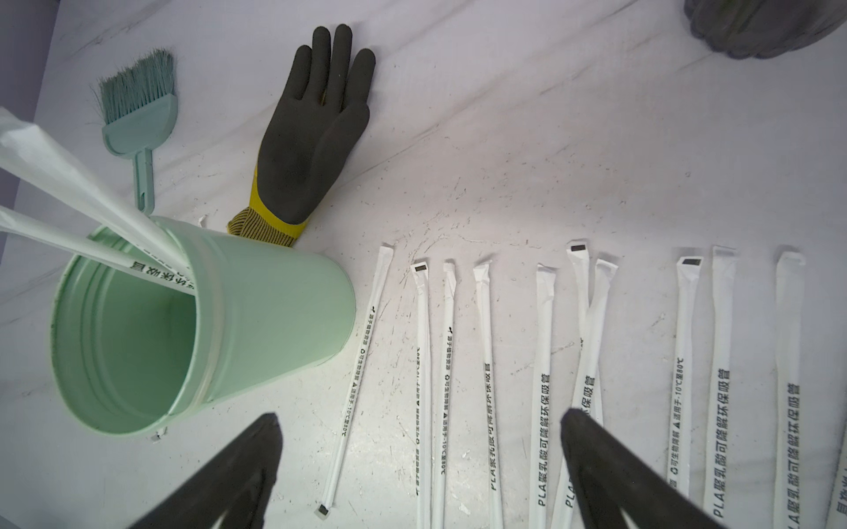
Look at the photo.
Input: To center the gripper on the black glove at <322, 114>, go left or right?
Output: left
Input: Is moving up or moving down in the wrist cam view what aims the gripper at the black glove at <322, 114>?
Output: up
Input: Forward distance along the gripper's pointing direction, fingertips to the black glove at <322, 114>? Report lengths in centimetres. No need to be exact.
Output: 26
